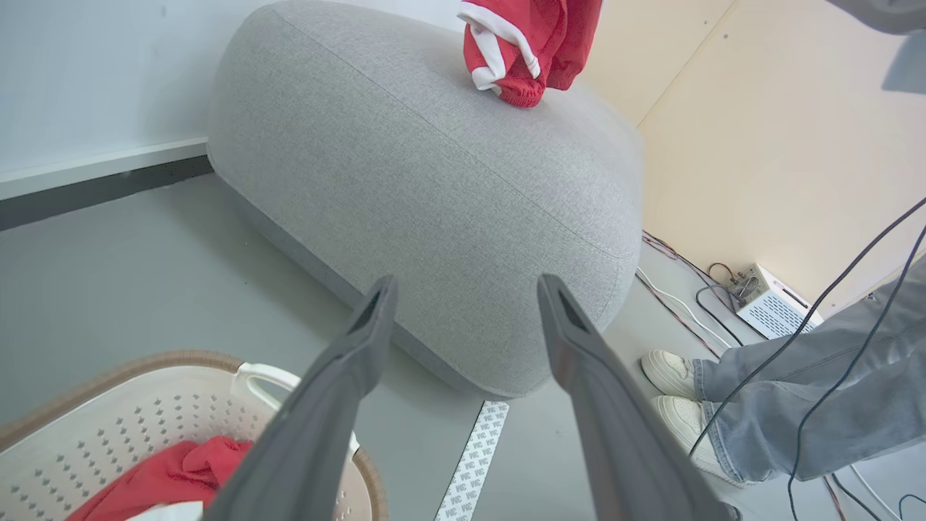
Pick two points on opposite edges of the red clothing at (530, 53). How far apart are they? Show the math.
Real span ≈ 14.2 cm
Edge pixels: (464, 53), (588, 53)
Apparent span = 588 - 464 = 124 px
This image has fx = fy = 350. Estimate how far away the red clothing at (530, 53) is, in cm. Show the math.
Distance = focal length × real span / apparent span = 350 × 14.2 / 124 = 40.1 cm
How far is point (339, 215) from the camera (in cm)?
39.6
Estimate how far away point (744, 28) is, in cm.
104.2
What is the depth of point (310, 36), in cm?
36.6
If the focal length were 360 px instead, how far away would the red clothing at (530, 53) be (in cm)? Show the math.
Distance = focal length × real span / apparent span = 360 × 14.2 / 124 = 41.2 cm
